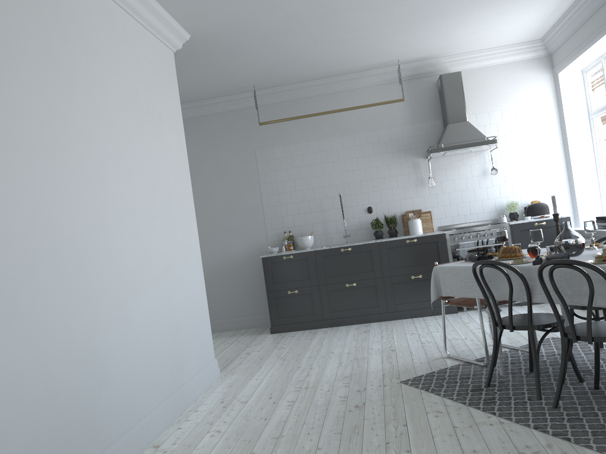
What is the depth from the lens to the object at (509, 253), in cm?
400.2
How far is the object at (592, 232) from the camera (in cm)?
382.6
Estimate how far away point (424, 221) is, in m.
7.134
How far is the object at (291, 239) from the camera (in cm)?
741.8
